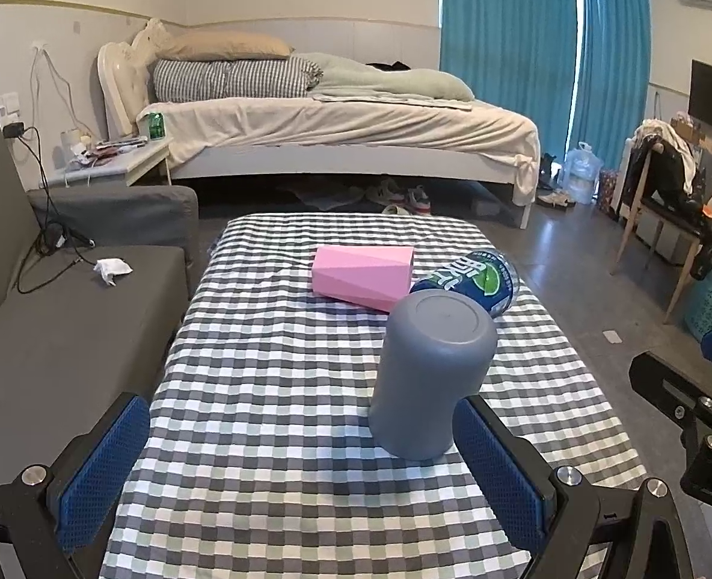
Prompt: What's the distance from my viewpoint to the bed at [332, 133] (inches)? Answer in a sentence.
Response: Measured from the camera, the bed at [332, 133] is 61.1 inches away.

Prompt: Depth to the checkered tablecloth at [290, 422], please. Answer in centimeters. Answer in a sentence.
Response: In camera coordinates, the checkered tablecloth at [290, 422] has a depth of 25.7 centimeters.

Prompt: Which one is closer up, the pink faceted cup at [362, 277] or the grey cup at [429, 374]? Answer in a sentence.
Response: Out of the pink faceted cup at [362, 277] and the grey cup at [429, 374], closest to the camera is the grey cup.

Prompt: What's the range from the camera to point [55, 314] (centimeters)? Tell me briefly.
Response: In camera coordinates, point [55, 314] has a depth of 60.2 centimeters.

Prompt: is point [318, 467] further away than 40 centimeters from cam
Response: no

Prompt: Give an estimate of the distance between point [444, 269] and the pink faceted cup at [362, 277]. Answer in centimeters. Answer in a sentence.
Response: distance from point [444, 269] to the pink faceted cup at [362, 277] is roughly 7.8 centimeters

